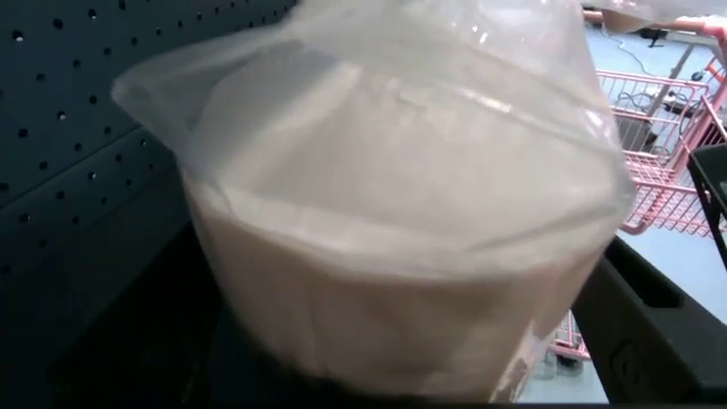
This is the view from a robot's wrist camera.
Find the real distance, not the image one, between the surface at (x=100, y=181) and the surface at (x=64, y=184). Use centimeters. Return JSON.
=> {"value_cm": 2.7}
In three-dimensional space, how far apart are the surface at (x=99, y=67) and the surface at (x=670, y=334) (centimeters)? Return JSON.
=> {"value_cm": 33.1}
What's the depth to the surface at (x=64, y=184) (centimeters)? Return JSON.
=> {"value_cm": 25.5}
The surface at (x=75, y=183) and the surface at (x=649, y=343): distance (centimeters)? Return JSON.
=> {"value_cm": 32.6}
